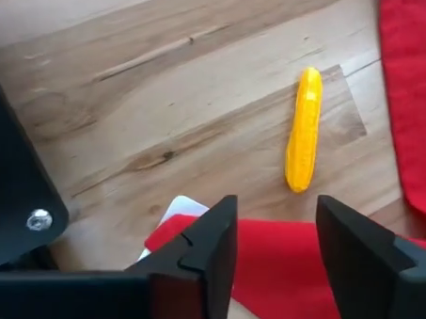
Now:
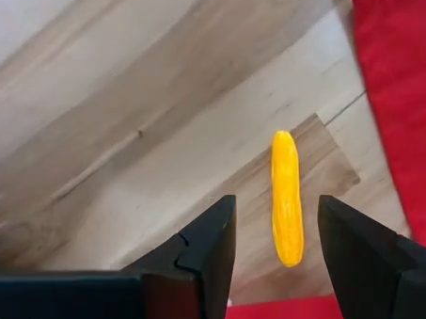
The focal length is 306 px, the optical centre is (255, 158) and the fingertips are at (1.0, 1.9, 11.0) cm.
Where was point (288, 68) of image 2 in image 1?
[324, 21]
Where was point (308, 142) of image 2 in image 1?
[330, 87]
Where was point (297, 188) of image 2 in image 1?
[316, 120]
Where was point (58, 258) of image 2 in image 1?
[82, 137]
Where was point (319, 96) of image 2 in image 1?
[345, 51]
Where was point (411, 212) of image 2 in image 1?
[405, 174]
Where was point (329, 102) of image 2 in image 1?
[352, 58]
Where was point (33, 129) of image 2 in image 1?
[100, 11]
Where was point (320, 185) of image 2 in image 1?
[333, 128]
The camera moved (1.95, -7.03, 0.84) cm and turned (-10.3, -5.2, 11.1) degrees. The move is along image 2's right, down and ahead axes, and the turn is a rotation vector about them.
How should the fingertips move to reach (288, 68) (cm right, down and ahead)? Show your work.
In image 1: (324, 21)
Lens distortion: small
With the camera's turn undone = (324, 21) rotated by (10.3, 5.2, -11.1) degrees = (326, -71)
Disparity in y = -71 - 68 = -139 px
Pixels from centre = -71 - 158 = -229 px
Depth = (focal length · move down - pixels from centre · move ahead) / disparity = (306 · (-7.03) - (-229) · 0.84) / (-139) = (-2151.18 - (-192.36)) / (-139) = -1958.82 / (-139) = 14.1 cm
Right of the camera = (x - centre x) · depth / focal length = (288 - 255) · 14.1 / 306 = 1.5 cm
Down from the camera = (y - centre y) · depth / focal length = (68 - 158) · 14.1 / 306 = -4.1 cm
Offset = (right, down, depth) - fingertips = (1.5, -4.1, 14.1) - (1.0, 1.9, 11.0) = (0.5, -6.0, 3.1) cm
Between the fingers? no
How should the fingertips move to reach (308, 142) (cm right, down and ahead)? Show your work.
In image 1: (330, 87)
Lens distortion: small
With the camera's turn undone = (330, 87) rotated by (10.3, 5.2, -11.1) degrees = (344, 6)
Disparity in y = 6 - 142 = -136 px
Pixels from centre = 6 - 158 = -152 px
Depth = (focal length · move down - pixels from centre · move ahead) / disparity = (306 · (-7.03) - (-152) · 0.84) / (-136) = (-2151.18 - (-127.68)) / (-136) = -2023.5 / (-136) = 14.9 cm
Right of the camera = (x - centre x) · depth / focal length = (308 - 255) · 14.9 / 306 = 2.6 cm
Down from the camera = (y - centre y) · depth / focal length = (142 - 158) · 14.9 / 306 = -0.8 cm
Offset = (right, down, depth) - fingertips = (2.6, -0.8, 14.9) - (1.0, 1.9, 11.0) = (1.6, -2.7, 3.9) cm
Between the fingers? no
